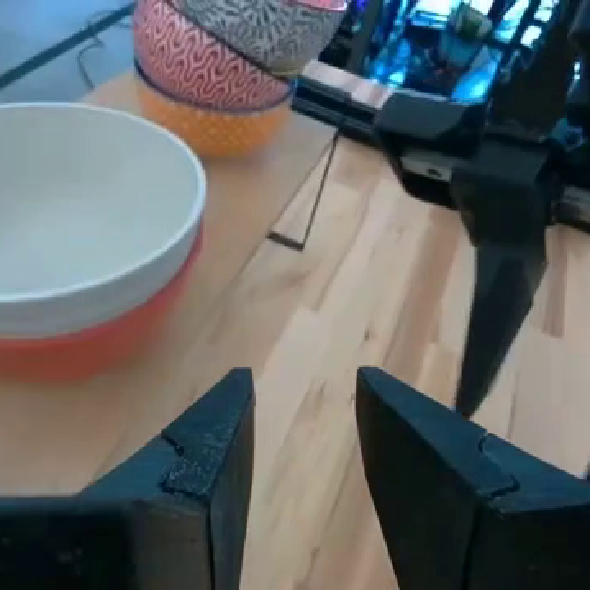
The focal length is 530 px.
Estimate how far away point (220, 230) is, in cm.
36.5
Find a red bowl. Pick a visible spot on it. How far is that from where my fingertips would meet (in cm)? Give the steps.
Where the fingertips would meet: pixel (306, 393), depth ≈ 11.0 cm
Red bowl: pixel (195, 68), depth ≈ 34.3 cm
Forward = object depth - fingertip depth = 34.3 - 11.0 = 23.3 cm
Right of the fingertips ≈ -5.0 cm
Down from the fingertips ≈ -17.0 cm
Total distance = √(forward² + right² + down²) = √(23.3² + (-5.0)² + (-17.0)²) = 29.3 cm
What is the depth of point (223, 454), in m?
0.07
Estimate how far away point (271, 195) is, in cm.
40.0
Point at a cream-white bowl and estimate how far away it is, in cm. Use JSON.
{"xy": [13, 215], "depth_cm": 30.3}
